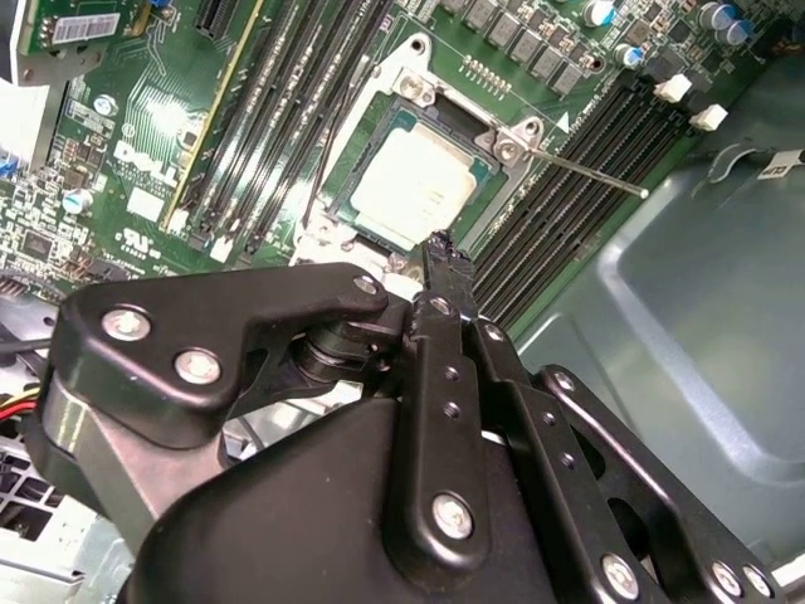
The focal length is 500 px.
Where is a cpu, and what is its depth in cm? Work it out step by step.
Location: (415, 188)
Endpoints: (387, 230), (446, 141)
Apparent size = √((446 - 387)² + (230 - 141)²) = 107 px
Real size ≈ 4.4 cm
Distance = focal length × real size / apparent size = 500 × 4.4 / 107 = 20.6 cm
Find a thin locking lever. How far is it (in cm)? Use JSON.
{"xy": [585, 171], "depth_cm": 16.4}
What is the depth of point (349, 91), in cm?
19.3
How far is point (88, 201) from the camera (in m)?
0.21
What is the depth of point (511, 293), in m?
0.24
